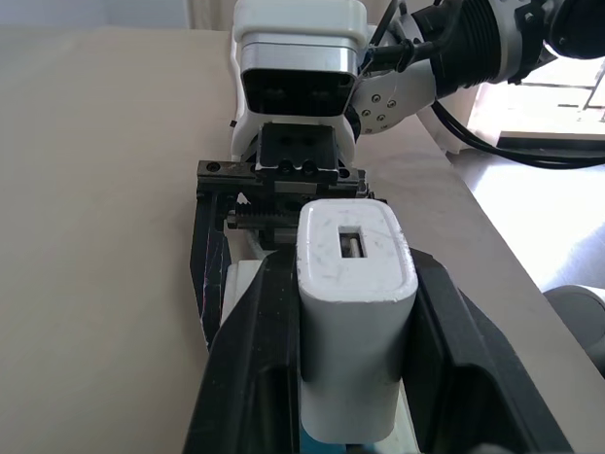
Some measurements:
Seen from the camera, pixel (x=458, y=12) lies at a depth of 21.5 cm.
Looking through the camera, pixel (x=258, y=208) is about 18.7 cm away.
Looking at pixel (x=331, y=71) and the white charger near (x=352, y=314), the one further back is pixel (x=331, y=71).
